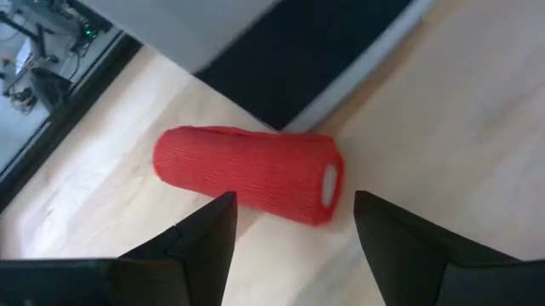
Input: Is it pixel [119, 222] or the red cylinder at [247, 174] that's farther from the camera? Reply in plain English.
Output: In this photo, of pixel [119, 222] and the red cylinder at [247, 174], the more distant one is pixel [119, 222].
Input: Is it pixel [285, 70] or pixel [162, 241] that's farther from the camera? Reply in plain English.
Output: In this photo, of pixel [285, 70] and pixel [162, 241], the more distant one is pixel [285, 70].
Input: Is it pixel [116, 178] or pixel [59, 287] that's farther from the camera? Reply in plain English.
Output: In this photo, of pixel [116, 178] and pixel [59, 287], the more distant one is pixel [116, 178].
